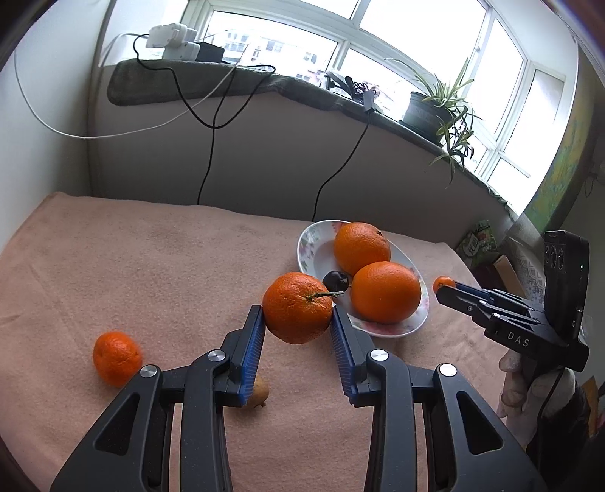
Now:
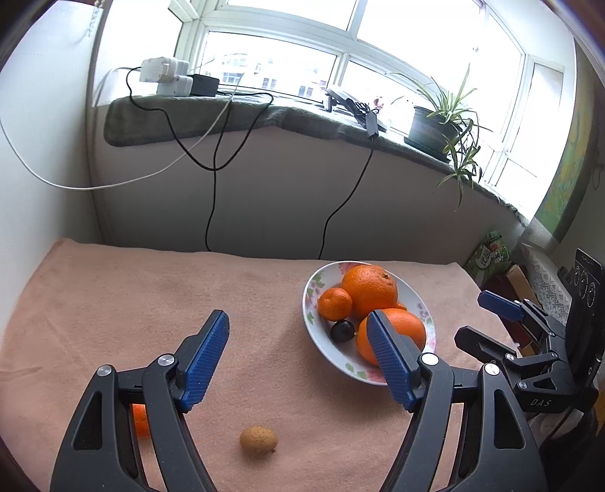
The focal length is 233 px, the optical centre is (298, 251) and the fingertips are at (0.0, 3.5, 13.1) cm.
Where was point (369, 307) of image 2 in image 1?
[362, 261]
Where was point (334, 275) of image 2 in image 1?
[328, 231]
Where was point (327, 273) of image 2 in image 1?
[320, 228]
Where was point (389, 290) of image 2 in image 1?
[383, 246]
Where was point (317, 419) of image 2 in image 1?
[311, 372]
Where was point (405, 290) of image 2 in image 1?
[397, 253]
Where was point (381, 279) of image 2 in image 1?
[375, 234]
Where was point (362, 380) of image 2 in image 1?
[359, 329]
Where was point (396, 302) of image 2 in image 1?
[389, 258]
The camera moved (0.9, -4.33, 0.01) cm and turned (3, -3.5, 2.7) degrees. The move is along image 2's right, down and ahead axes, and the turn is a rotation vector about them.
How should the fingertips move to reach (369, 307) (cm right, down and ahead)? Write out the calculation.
In image 1: (362, 261)
Lens distortion: too large to triangulate
Estimated depth ≈ 24.9 cm
Right of the camera ≈ 8.1 cm
Down from the camera ≈ 6.3 cm
From the fingertips = (right, down, depth) - fingertips = (8.1, 6.3, 24.9) - (0.0, 3.5, 13.1) = (8.1, 2.8, 11.8) cm
Would the fingertips close on that exact spot? no
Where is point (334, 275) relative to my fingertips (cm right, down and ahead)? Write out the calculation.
In image 1: (328, 231)
Lens distortion: small
Corrected for the turn = (328, 231) rotated by (-3, 3.5, -2.7) degrees = (342, 241)
Shift in y = 241 - 275 = -34 px
Pixels from centre = 241 - 251 = -10 px
Depth = (focal length · move down - pixels from centre · move ahead) / shift = (233 · (-4.33) - (-10) · 0.01) / (-34) = (-1008.89 - (-0.1)) / (-34) = -1008.79 / (-34) = 29.7 cm
Right of the camera ≈ 4.8 cm
Down from the camera ≈ 3.0 cm
From the fingertips = (right, down, depth) - fingertips = (4.8, 3.0, 29.7) - (0.0, 3.5, 13.1) = (4.8, -0.5, 16.6) cm
Would the fingertips close on that exact spot? no
